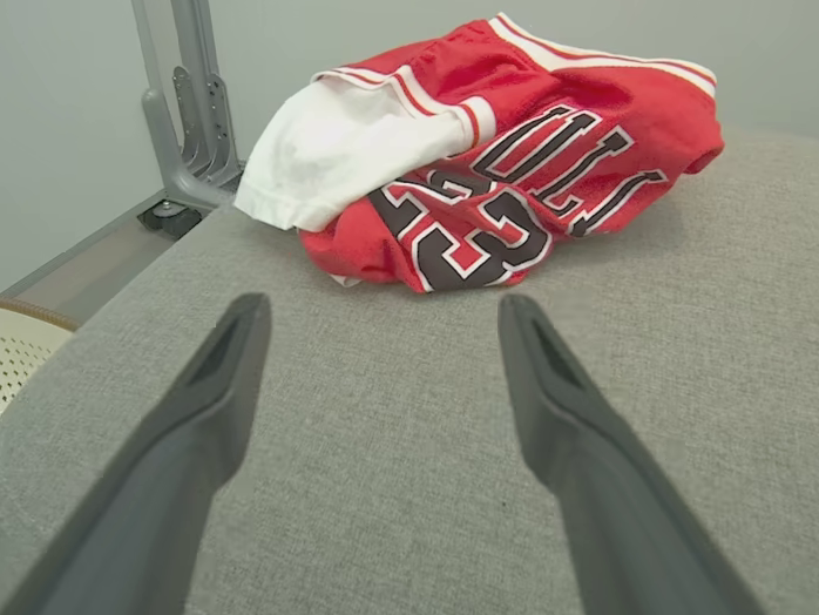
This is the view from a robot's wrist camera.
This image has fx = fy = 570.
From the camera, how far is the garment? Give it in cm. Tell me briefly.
That's 28.1 cm.
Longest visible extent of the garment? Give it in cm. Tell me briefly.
23.7 cm.
